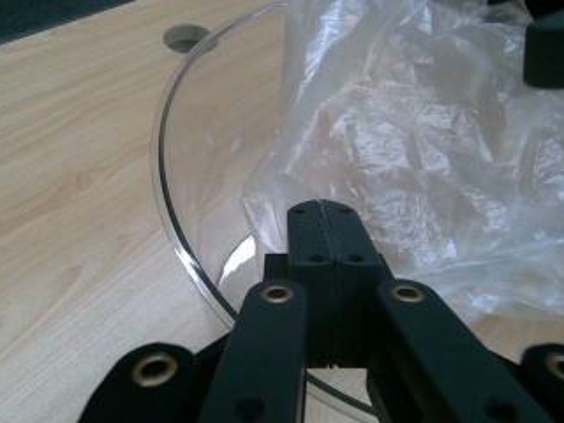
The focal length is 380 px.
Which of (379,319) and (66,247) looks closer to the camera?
(379,319)

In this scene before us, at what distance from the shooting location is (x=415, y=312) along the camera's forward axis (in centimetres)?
6.7

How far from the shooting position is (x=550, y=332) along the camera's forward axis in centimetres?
25.8

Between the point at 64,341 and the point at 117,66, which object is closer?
the point at 64,341

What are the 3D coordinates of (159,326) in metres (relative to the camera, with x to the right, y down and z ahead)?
(-0.074, 0.069, 0.229)

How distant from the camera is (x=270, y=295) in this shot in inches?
2.96

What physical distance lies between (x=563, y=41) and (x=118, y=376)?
0.142 metres

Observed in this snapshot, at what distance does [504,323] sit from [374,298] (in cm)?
23.2

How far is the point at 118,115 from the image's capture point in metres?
0.315

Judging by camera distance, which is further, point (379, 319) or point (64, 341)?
point (64, 341)

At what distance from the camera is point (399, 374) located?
6.6 cm

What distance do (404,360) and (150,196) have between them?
24.7 centimetres

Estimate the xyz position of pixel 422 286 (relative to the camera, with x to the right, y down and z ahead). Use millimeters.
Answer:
(28, 15, 76)

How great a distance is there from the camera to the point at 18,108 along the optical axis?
0.305 meters

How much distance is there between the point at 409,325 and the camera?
0.064m

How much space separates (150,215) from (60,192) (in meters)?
0.066

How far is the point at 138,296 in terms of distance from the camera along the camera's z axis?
23.7 cm
